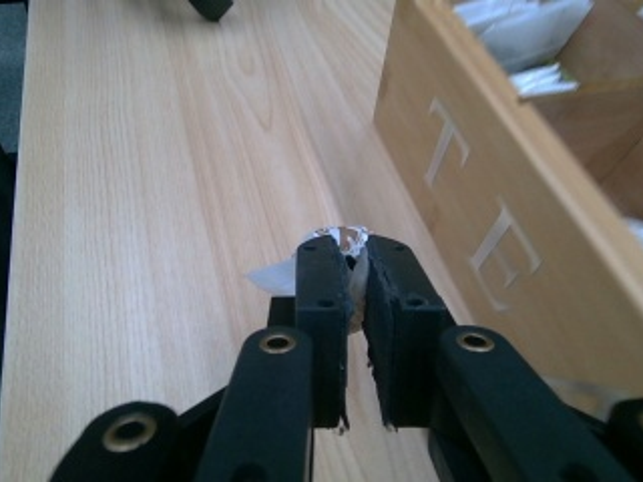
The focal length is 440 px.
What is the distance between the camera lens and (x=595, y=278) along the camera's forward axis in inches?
4.45

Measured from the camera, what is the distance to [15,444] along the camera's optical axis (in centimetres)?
14.4

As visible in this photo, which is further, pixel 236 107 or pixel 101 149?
pixel 236 107

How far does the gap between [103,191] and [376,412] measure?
6.20 inches

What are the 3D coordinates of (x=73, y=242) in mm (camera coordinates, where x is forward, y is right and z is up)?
(189, -109, 0)

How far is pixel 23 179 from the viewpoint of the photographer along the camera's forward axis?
8.14 inches

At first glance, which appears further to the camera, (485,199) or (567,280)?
(485,199)

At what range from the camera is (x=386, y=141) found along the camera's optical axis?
226 millimetres

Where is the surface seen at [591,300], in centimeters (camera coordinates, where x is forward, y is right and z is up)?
(11.6, 7.2, -1.6)

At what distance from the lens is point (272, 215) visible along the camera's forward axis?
0.202 meters

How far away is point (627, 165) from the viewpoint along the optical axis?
7.23 inches

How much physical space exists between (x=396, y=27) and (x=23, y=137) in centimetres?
19.4

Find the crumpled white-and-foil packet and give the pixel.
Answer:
[352, 242]

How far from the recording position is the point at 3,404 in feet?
0.496

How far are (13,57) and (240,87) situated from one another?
1.366 metres

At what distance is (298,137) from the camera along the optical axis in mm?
230

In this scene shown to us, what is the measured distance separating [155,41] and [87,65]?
0.144ft

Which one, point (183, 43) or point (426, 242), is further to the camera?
point (183, 43)
